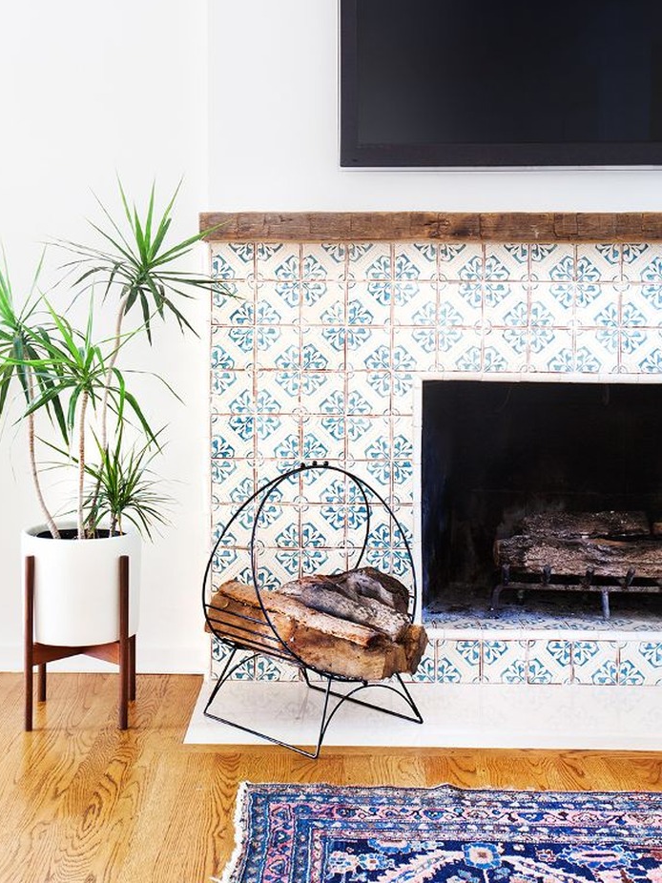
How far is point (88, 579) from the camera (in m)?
2.260
